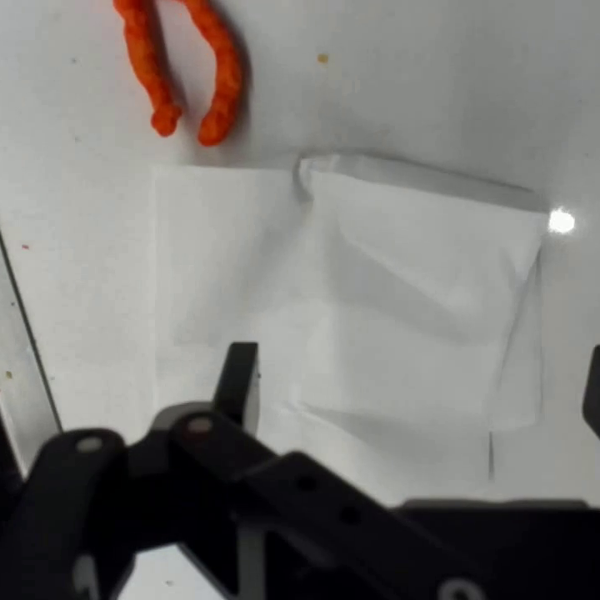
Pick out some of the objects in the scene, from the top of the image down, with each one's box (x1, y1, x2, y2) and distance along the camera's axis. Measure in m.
1. orange twisted cord: [113, 0, 242, 146], 0.177 m
2. white paper napkin: [153, 156, 545, 502], 0.207 m

